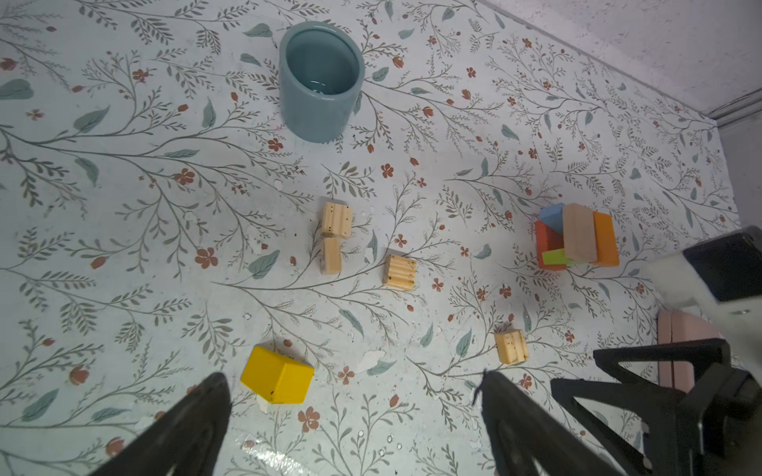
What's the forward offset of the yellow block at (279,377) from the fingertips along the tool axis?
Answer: Close to 0.082 meters.
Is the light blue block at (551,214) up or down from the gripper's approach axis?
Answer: You'd move down.
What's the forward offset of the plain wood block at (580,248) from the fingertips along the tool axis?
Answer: Close to 0.192 meters.
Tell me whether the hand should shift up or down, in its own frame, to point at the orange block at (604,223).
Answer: To aim directly at the orange block at (604,223), the end effector must shift, in its own frame, down.
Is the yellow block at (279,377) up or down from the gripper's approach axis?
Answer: In the gripper's frame, the vertical direction toward the yellow block at (279,377) is down.
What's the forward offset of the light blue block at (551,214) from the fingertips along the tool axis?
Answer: Close to 0.243 meters.
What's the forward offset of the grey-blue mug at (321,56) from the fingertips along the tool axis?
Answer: Close to 0.254 meters.
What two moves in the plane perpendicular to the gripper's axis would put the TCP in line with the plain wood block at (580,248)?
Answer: The gripper should go 0.249 meters right and 0.056 meters down.
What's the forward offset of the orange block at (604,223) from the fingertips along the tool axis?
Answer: Close to 0.223 meters.
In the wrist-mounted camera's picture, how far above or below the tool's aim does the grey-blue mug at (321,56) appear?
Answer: 0.118 meters up.
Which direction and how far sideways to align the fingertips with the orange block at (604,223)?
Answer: 0.295 meters right, approximately.
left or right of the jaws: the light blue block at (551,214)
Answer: right
